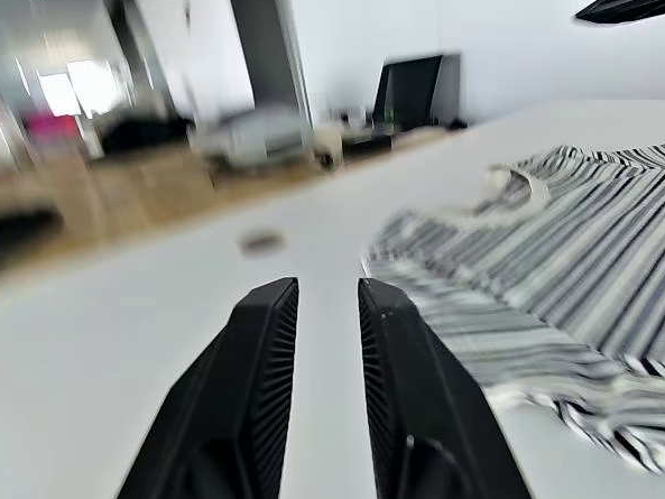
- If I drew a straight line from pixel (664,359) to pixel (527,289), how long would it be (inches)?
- 2.8 inches
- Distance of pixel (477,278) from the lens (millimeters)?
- 226 millimeters
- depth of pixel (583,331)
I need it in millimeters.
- 174 millimeters
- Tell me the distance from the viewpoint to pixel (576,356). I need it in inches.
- 6.3 inches
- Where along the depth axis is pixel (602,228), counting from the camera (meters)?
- 0.266 meters
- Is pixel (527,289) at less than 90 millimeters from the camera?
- no
